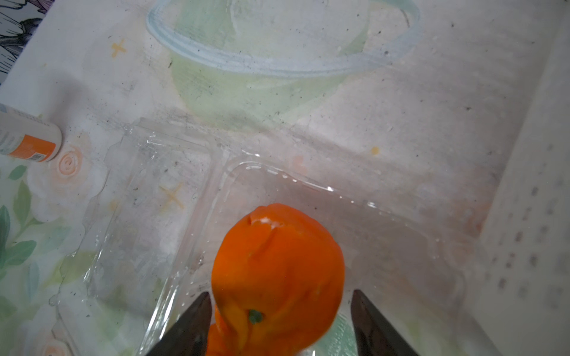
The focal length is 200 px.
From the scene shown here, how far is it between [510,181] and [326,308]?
14.6 cm

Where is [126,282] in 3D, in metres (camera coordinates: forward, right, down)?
(0.177, -0.136, 0.080)

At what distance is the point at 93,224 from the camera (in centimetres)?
19.4

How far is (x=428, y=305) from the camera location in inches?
5.14

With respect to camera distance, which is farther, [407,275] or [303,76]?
[303,76]

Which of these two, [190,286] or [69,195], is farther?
[69,195]

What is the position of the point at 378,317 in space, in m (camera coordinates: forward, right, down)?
(0.075, 0.037, 0.046)

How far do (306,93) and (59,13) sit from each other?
13.31 inches

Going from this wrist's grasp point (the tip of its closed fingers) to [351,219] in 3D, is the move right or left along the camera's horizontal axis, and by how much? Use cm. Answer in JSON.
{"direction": "right", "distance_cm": 5.3}

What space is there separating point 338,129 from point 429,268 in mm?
111

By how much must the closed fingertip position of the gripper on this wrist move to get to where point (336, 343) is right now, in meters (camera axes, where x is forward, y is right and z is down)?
(0.043, 0.039, 0.051)

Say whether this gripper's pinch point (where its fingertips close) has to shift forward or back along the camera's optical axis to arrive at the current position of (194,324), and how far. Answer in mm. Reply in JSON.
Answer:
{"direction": "back", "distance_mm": 20}

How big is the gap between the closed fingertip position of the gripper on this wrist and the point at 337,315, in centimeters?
6.9

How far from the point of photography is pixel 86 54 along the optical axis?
0.762ft

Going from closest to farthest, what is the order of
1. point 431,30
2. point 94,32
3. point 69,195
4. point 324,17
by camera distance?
point 431,30 → point 324,17 → point 69,195 → point 94,32

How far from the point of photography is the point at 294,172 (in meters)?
0.162

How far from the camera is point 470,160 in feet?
0.453

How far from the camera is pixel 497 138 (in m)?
0.137

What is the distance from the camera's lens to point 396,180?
146mm

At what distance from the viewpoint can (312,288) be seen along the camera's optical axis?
0.298 ft

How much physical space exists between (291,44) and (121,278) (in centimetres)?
25.0

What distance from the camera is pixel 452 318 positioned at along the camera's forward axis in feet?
0.417

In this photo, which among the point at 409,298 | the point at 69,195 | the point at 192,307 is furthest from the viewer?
the point at 69,195

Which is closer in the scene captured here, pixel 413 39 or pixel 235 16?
pixel 413 39

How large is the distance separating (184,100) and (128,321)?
0.192 metres

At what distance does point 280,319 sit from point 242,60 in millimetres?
197

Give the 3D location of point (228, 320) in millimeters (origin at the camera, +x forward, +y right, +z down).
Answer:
(92, -24, 58)
